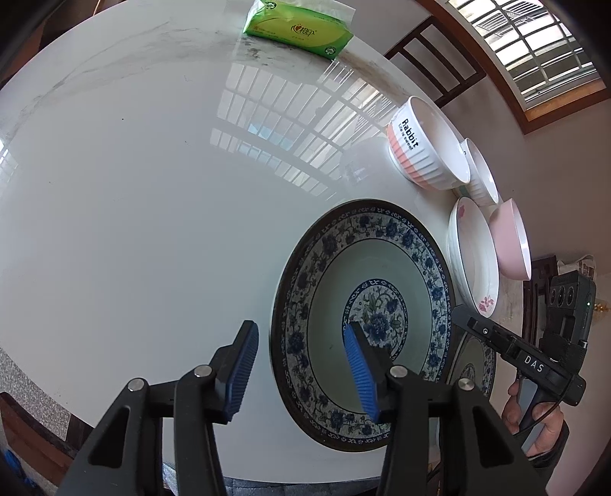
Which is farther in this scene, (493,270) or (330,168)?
(493,270)

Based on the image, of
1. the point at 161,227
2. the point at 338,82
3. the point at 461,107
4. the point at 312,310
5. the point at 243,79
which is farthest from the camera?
the point at 461,107

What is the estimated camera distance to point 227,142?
0.15m

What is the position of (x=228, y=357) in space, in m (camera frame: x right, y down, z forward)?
(-0.029, 0.038, 0.085)

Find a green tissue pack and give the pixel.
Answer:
(298,30)

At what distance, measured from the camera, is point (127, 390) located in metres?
0.06

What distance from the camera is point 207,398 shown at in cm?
6.6

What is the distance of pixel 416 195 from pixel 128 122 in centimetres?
29.7

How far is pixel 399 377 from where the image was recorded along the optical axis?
71 millimetres

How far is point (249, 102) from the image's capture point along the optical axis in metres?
0.17

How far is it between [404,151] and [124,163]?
242 millimetres

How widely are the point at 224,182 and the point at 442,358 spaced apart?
0.25 meters

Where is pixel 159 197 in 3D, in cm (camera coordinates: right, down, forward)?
(-8.8, -4.1, 12.2)

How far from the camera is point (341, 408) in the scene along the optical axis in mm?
141

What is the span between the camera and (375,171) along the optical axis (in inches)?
8.53

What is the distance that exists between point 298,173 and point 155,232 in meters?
0.11

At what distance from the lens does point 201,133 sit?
141mm

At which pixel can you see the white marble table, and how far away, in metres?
(133, 190), 0.115 metres

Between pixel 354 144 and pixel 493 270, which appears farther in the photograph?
pixel 493 270
